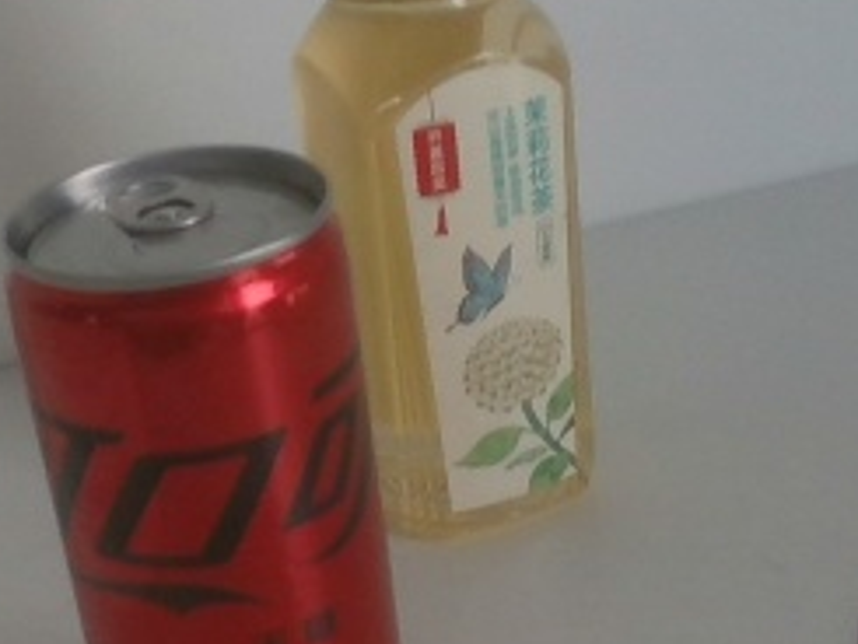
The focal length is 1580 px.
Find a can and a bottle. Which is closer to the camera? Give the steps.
Can: at (183, 327), depth ~ 23.4 cm
Bottle: at (432, 64), depth ~ 35.9 cm
Compare the depths: 23.4 < 35.9
Closer: can
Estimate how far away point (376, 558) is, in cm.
28.1
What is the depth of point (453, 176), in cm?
36.8
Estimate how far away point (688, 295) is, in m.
0.54
